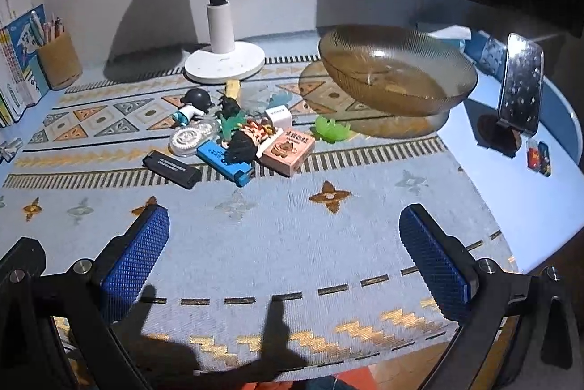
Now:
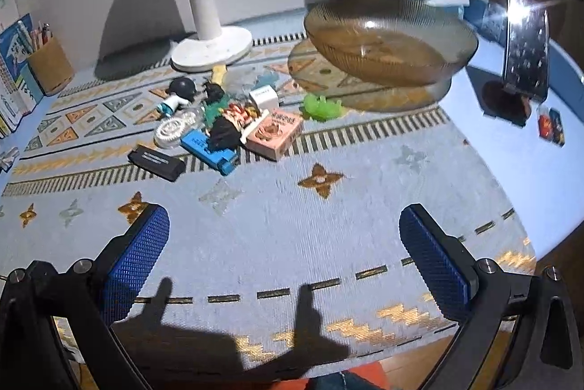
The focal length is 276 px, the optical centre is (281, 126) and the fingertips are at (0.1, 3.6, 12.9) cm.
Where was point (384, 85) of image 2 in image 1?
[388, 113]
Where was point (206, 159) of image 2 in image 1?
[222, 170]
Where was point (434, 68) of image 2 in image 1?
[437, 100]
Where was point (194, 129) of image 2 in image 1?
[209, 140]
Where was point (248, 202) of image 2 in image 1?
[262, 213]
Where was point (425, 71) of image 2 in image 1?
[428, 102]
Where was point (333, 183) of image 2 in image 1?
[341, 199]
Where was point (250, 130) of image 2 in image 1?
[266, 146]
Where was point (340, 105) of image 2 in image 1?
[348, 129]
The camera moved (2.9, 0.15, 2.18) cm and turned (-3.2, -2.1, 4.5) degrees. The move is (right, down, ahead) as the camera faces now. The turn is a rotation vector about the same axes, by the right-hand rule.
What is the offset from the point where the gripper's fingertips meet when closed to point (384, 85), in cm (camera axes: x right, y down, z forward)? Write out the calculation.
Match in image 1: (388, 113)
Lens distortion: too large to triangulate
Depth ≈ 33.3 cm
Right of the camera ≈ 13.1 cm
Down from the camera ≈ -5.3 cm
Offset = (right, down, depth) − fingertips = (13.1, -5.3, 33.3) − (0.1, 3.6, 12.9) = (13.0, -8.9, 20.4) cm
Between the fingers? no
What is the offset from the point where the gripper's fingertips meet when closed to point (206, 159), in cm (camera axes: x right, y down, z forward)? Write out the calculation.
Match in image 1: (222, 170)
Lens distortion: small
With the camera's turn undone = (222, 170) rotated by (3.2, 2.1, -4.5) degrees = (236, 158)
Shift in x = 236 − 206 = 30 px
Pixels from centre = 236 − 281 = -45 px
Depth = (focal length × move right − pixels from centre × move ahead) / shift = (276 × 2.9 − (-45) × 2.18) / 30 = (800.4 − (-98.1)) / 30 = 898.5 / 30 = 29.9 cm
Right of the camera ≈ -8.4 cm
Down from the camera ≈ 3.6 cm
Offset = (right, down, depth) − fingertips = (-8.4, 3.6, 29.9) − (0.1, 3.6, 12.9) = (-8.5, 0.0, 17.0) cm
Between the fingers? no
